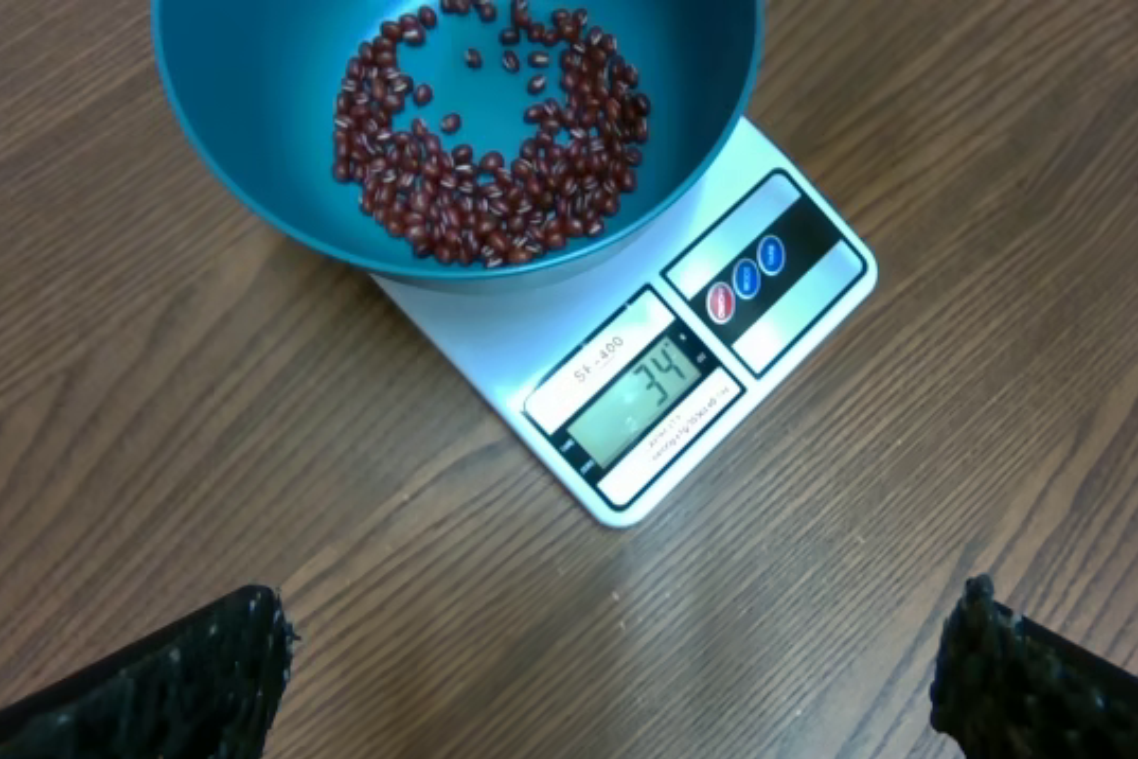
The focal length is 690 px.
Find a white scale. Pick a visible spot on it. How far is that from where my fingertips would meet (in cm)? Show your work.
Where the fingertips would meet: at (616, 627), depth: about 9.5 cm
White scale: at (624, 359), depth: about 25.7 cm
Ahead = object depth - fingertip depth = 25.7 - 9.5 = 16.2 cm
Right of the fingertips: about 0.1 cm
Down from the fingertips: about -4.3 cm
Straight-line distance = sqrt(ahead^2 + right^2 + down^2) = sqrt(16.2^2 + 0.1^2 + (-4.3)^2) = 16.8 cm
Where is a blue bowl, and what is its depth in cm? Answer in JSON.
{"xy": [255, 54], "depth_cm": 21.6}
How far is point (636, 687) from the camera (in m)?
0.253
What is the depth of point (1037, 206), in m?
0.304
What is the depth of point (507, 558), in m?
0.259
